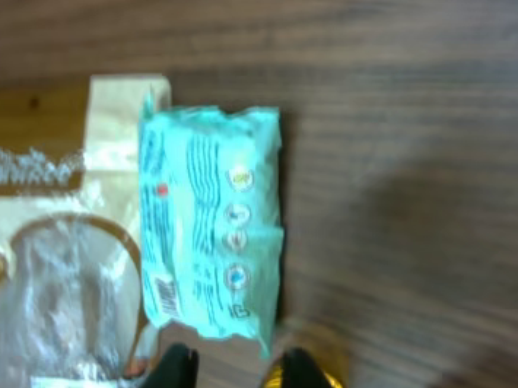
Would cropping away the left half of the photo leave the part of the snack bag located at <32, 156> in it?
No

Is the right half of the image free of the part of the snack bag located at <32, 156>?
Yes

